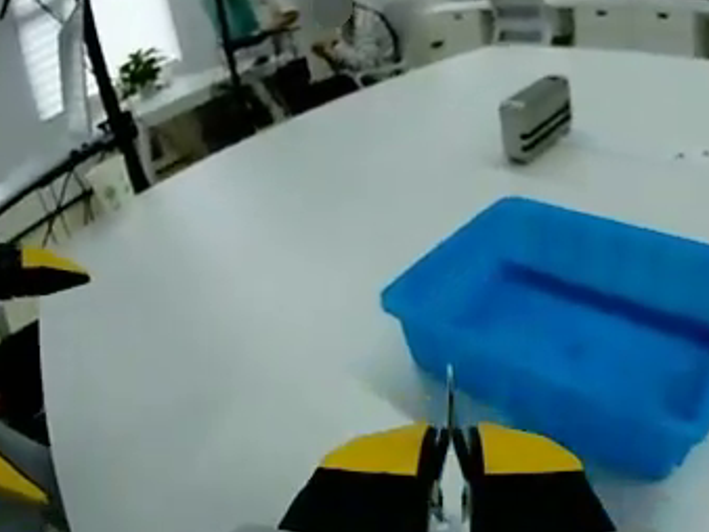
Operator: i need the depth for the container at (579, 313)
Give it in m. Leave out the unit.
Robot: 0.241
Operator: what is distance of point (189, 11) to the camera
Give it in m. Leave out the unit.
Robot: 3.738
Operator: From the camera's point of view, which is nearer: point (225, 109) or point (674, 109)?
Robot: point (674, 109)
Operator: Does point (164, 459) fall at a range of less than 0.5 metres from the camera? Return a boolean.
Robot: true
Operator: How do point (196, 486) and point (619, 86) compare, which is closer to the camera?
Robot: point (196, 486)
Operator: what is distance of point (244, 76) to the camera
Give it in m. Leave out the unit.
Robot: 2.052
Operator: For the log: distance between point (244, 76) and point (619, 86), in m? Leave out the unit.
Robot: 1.903
